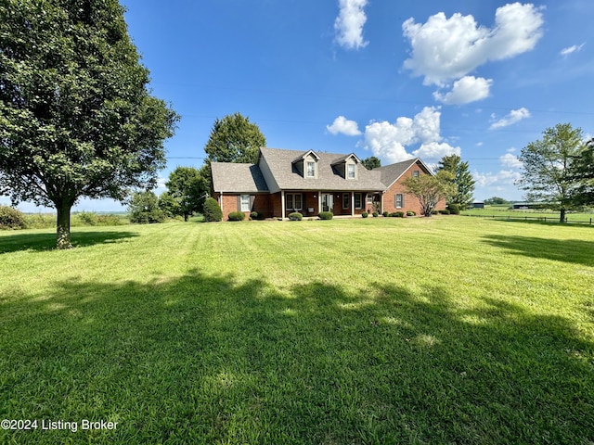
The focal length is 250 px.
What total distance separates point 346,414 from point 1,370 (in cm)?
332

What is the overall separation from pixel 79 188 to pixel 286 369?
424 inches

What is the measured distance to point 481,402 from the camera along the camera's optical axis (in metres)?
1.99

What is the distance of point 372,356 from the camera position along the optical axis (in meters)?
2.57

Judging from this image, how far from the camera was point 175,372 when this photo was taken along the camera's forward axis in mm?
2406

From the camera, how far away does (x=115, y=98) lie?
26.0 feet

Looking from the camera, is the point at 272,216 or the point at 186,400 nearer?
the point at 186,400

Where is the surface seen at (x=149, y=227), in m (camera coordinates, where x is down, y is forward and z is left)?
(0.36, 17.56, 10.28)

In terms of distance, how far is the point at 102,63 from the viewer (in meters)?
8.17

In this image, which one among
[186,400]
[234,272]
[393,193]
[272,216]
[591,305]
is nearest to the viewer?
[186,400]

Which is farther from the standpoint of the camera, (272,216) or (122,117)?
(272,216)

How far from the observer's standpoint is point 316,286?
15.2 ft

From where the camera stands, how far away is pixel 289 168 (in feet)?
76.6

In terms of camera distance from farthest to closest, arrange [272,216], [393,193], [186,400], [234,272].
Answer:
[393,193] > [272,216] > [234,272] > [186,400]

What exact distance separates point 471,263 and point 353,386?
5.39m

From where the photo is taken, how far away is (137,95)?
873 centimetres

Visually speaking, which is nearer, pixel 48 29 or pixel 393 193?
pixel 48 29

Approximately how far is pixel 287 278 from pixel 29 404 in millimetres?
3706

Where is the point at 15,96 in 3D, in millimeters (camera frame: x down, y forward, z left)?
(-3668, 7328, 8217)

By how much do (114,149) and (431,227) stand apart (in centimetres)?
1587

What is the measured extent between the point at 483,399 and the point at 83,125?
1086cm

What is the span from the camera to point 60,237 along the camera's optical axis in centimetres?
896

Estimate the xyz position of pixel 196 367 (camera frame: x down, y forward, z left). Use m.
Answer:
(1.43, 2.46, 0.99)
